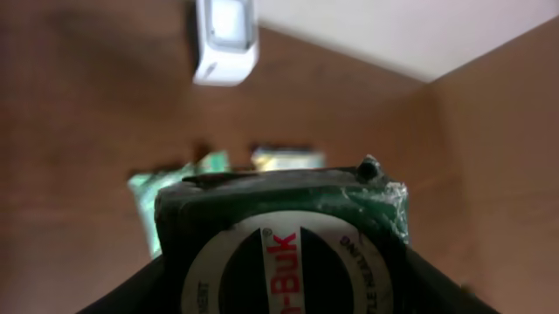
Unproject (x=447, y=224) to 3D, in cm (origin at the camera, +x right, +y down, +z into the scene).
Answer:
(44.9, 18.1, 76.1)

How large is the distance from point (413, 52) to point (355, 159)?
1.228 feet

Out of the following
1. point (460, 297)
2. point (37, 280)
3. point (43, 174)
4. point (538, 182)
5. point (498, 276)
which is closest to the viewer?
point (460, 297)

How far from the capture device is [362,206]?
2.80 inches

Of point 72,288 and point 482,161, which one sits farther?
point 482,161

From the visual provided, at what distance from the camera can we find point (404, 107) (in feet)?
2.561

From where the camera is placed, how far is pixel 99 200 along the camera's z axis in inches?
12.74

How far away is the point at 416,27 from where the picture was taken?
646 mm

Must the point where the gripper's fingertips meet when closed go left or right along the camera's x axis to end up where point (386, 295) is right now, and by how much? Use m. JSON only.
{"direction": "right", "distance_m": 0.030}

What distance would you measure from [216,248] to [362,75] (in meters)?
0.703

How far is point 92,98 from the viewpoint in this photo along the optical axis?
1.132ft

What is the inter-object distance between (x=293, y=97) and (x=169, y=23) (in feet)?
0.792

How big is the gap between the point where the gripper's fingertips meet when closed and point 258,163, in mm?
353

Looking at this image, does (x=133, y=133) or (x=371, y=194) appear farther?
(x=133, y=133)

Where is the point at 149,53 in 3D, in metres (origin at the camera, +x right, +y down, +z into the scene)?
(-0.188, -0.148, 0.401)

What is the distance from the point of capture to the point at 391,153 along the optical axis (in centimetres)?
68.7

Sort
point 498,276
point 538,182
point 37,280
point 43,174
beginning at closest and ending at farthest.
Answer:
1. point 37,280
2. point 43,174
3. point 538,182
4. point 498,276

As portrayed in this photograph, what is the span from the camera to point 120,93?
36.6cm

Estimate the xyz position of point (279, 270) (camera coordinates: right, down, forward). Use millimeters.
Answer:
(-1, 28, 71)

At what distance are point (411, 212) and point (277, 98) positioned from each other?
430mm

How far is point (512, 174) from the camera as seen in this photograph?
78.0 centimetres

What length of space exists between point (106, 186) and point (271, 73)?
32.9 cm

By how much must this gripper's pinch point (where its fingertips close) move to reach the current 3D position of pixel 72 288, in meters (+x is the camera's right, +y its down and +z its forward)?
(-0.217, 0.102, 0.197)

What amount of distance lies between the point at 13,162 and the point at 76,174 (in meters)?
0.055

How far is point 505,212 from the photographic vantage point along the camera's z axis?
31.44 inches

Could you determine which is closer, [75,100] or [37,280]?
[37,280]

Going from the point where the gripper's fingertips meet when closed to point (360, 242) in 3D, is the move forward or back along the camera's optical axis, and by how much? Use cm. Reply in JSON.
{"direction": "back", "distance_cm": 2.3}
